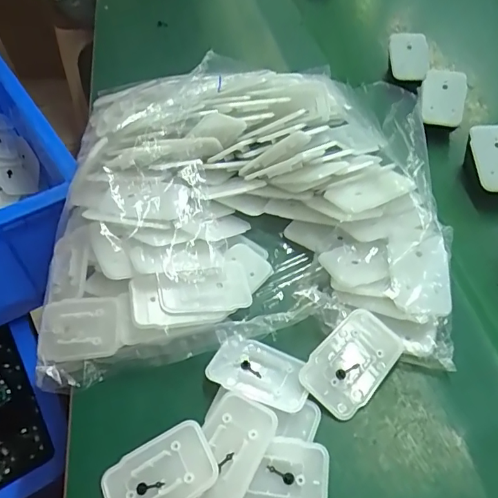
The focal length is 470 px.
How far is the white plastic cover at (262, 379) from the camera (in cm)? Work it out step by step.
Edges: (213, 357), (308, 395)
Real span ~ 7.0 cm
Span in the image = sqrt((308 - 213)**2 + (395 - 357)**2) = 102 px
Distance from the camera = focal length * real span / span in the image = 470 * 7.0 / 102 = 32.3 cm
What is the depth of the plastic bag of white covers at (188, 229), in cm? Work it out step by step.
Edges: (51, 257), (449, 257)
Real span ~ 31.6 cm
Span in the image = 449 - 51 = 398 px
Distance from the camera = focal length * real span / span in the image = 470 * 31.6 / 398 = 37.3 cm
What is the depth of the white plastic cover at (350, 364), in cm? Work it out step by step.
Edges: (388, 327), (318, 401)
Real span ~ 6.8 cm
Span in the image = sqrt((388 - 318)**2 + (401 - 327)**2) = 102 px
Distance from the camera = focal length * real span / span in the image = 470 * 6.8 / 102 = 31.3 cm
